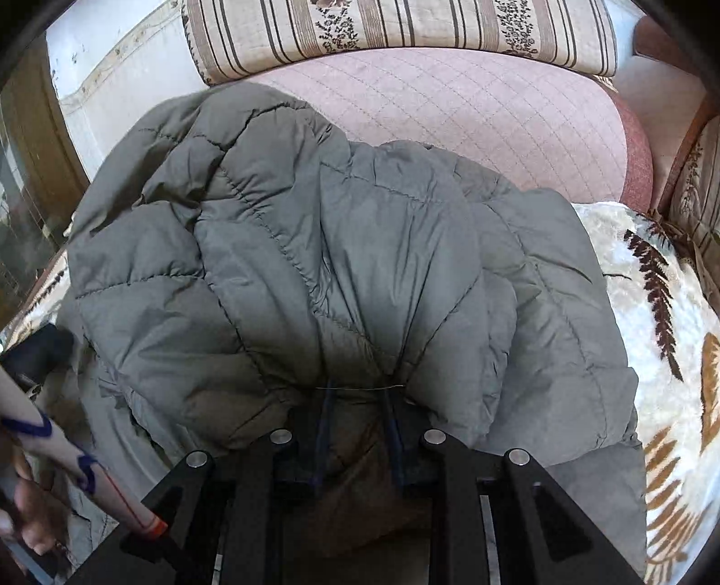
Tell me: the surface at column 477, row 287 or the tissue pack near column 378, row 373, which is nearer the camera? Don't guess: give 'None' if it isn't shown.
None

Which one is more distant from the lens: the surface at column 313, row 482 or the surface at column 575, row 252?
surface at column 575, row 252

From where this photo was taken, how far away is the surface at column 134, row 267? I need it in inches.
3.4

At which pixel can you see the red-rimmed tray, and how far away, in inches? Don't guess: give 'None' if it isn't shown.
None

Seen from the camera, which is farther off, the surface at column 376, row 507 or the pink quilted cushion near column 472, row 111? Don't guess: give 'None' if it isn't shown.
pink quilted cushion near column 472, row 111

